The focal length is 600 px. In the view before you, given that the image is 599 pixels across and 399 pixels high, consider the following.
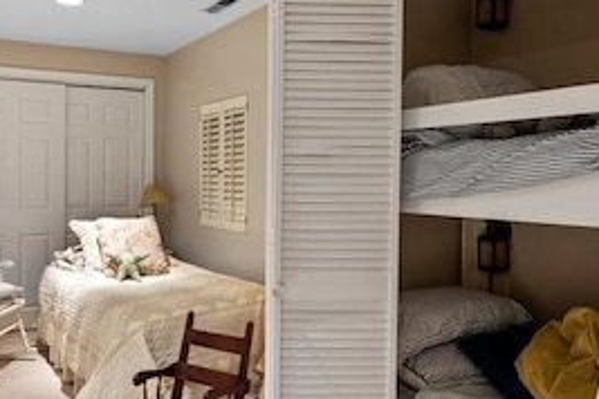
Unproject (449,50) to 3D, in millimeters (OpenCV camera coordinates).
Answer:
(751, -776, 3176)

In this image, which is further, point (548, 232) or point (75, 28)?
point (75, 28)

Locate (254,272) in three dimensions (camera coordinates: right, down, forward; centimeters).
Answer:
(-32, 48, 405)

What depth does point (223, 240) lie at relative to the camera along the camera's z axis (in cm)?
441

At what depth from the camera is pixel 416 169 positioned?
7.80ft

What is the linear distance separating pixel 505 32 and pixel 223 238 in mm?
2328

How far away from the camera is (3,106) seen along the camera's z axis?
4530mm

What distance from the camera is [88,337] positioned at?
129 inches

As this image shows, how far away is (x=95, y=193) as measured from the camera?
16.4ft

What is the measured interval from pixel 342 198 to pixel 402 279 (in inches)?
33.9

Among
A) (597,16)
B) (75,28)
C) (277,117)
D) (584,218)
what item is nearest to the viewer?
(584,218)

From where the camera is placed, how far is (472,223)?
3.21m

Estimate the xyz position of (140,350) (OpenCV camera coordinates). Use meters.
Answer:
(-0.77, 0.72, 2.82)

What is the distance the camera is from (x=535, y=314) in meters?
3.06

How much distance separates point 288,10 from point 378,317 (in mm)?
1209

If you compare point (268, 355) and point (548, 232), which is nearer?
point (268, 355)

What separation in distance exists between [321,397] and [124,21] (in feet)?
9.64

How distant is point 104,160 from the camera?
502 cm

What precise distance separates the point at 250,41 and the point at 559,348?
264 cm

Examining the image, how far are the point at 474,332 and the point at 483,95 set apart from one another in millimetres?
1026

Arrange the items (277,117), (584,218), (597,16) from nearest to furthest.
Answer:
(584,218)
(277,117)
(597,16)

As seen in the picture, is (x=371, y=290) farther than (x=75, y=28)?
No

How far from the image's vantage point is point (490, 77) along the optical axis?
2544 mm
